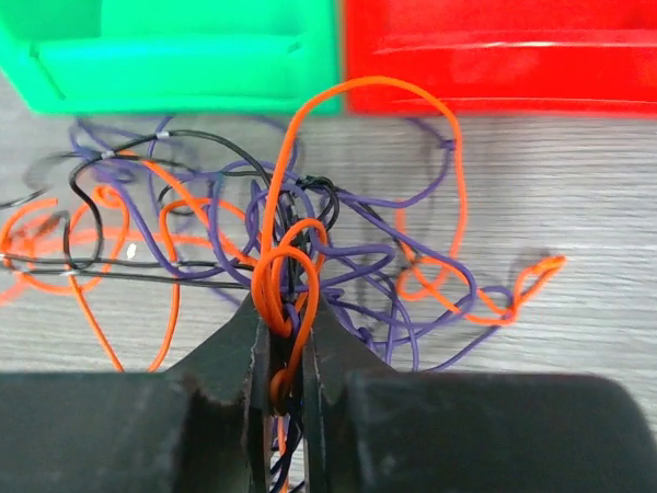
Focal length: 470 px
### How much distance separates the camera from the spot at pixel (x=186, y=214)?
Roughly 20.1 cm.

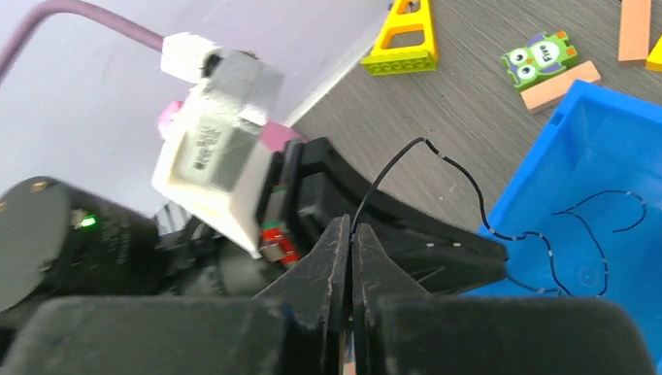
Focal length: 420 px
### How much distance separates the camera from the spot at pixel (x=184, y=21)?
Roughly 52.3 cm.

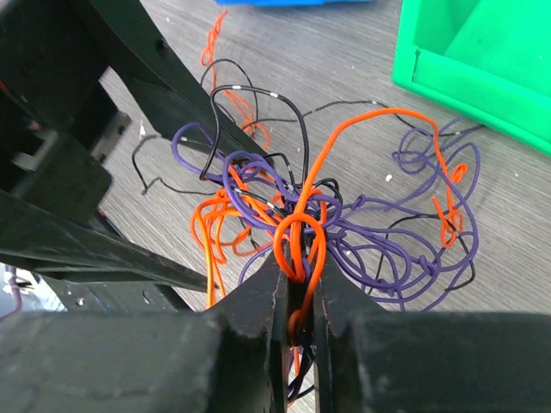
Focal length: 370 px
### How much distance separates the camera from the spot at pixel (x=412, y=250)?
Roughly 24.8 cm.

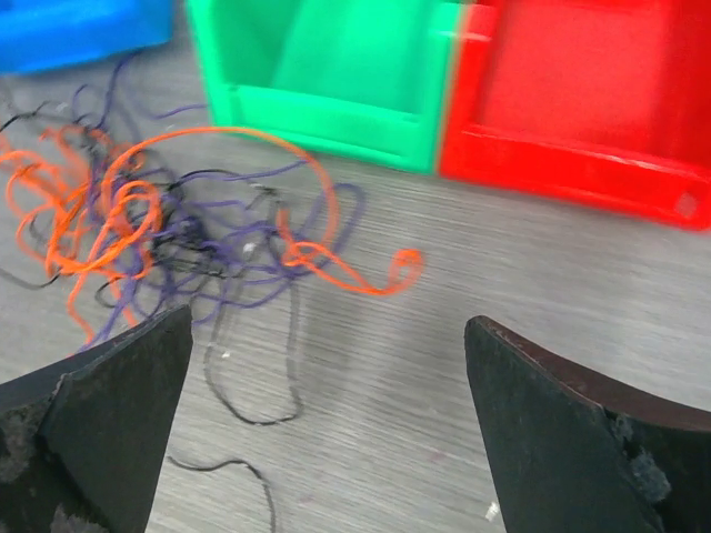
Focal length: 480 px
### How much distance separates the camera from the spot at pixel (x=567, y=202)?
Roughly 24.6 cm.

